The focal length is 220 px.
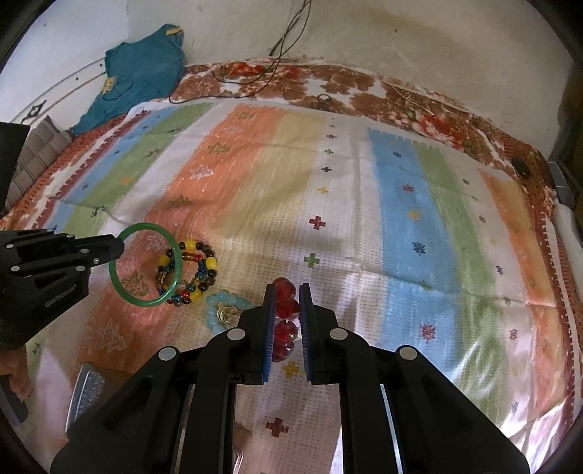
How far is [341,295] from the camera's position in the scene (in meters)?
0.217

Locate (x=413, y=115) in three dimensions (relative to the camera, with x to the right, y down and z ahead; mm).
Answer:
(363, -367, 521)

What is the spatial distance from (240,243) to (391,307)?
17.9 cm

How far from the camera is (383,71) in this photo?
1.921 feet

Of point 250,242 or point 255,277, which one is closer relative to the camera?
point 255,277

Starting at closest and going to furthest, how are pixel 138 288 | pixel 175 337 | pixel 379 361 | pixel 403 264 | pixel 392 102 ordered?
1. pixel 379 361
2. pixel 175 337
3. pixel 138 288
4. pixel 403 264
5. pixel 392 102

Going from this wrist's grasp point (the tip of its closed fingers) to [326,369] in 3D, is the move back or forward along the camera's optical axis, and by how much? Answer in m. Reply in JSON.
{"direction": "back", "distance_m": 0.064}

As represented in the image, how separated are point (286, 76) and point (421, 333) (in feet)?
2.538

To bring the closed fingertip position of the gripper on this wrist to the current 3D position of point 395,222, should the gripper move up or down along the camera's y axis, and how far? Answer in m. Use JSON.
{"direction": "up", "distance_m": 0.058}

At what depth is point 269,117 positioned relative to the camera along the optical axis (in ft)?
1.451

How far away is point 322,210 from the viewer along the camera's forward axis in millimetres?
284

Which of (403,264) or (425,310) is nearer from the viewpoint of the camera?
(425,310)

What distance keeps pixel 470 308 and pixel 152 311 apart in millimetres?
379

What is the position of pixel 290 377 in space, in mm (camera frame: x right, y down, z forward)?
(-1, 123, 171)

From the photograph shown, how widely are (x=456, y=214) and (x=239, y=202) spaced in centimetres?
35.6

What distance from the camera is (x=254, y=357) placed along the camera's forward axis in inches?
2.74

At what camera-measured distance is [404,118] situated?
51.6 cm

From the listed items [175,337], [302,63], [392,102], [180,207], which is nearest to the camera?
[175,337]

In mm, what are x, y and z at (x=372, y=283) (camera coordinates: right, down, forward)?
(86, 47, 222)

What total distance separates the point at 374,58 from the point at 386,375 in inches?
34.54

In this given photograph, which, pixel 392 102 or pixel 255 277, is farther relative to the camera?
pixel 392 102

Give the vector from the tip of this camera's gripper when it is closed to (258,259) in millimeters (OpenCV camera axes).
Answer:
(-36, -14, 110)

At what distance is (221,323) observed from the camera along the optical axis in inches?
7.74

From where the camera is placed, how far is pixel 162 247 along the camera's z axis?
24.3 cm

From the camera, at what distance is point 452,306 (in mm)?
212

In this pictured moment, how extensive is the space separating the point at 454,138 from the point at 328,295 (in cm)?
64.0

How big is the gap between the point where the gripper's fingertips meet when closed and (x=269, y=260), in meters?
0.113
